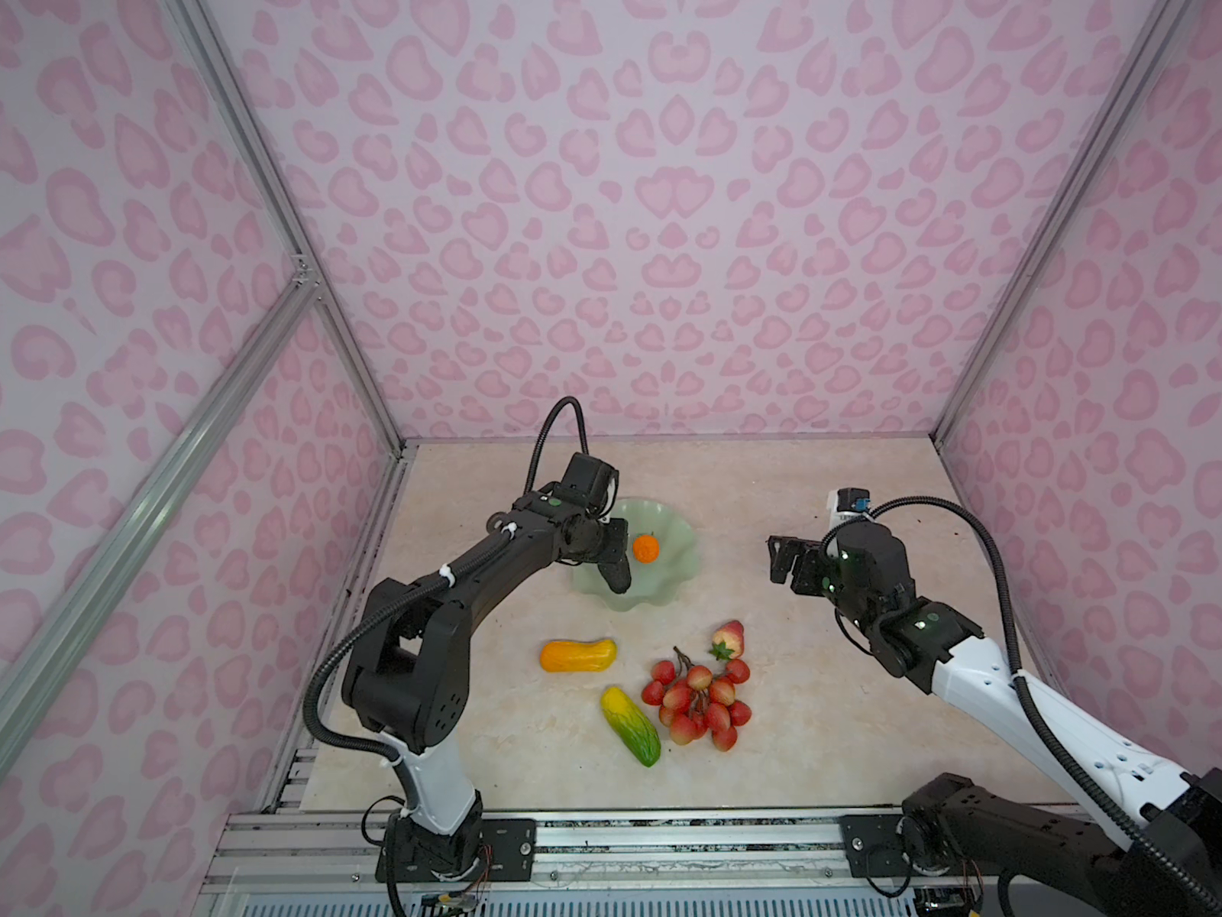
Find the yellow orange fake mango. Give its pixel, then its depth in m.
(596, 655), 0.888 m
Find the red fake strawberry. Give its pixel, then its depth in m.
(728, 639), 0.888 m
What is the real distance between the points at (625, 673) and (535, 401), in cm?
59.2
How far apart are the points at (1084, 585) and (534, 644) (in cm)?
87.6
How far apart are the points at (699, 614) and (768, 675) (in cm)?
14.9
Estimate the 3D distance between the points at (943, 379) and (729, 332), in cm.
46.1
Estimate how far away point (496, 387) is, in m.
1.162
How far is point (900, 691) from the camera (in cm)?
88.5
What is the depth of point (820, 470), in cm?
118.6
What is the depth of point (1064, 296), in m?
0.920
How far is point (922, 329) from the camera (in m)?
1.077
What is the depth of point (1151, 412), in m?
0.775
